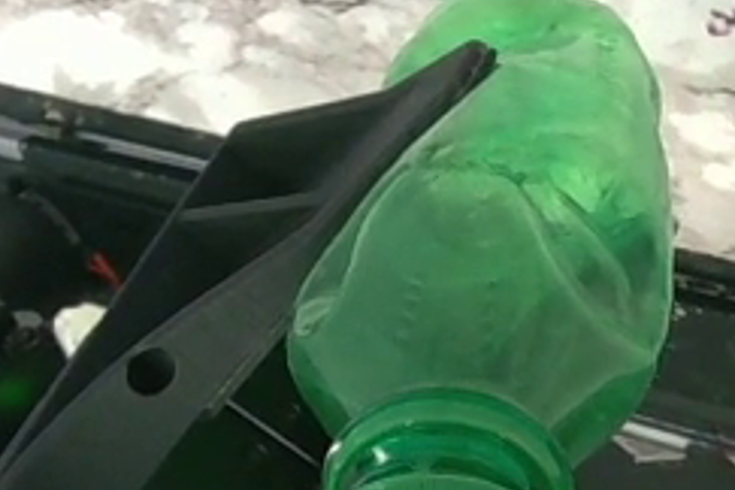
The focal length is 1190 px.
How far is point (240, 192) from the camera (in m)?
0.243
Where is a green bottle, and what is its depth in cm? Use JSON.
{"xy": [485, 313], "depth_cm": 16.6}
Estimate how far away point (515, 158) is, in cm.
17.8
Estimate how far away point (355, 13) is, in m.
0.429
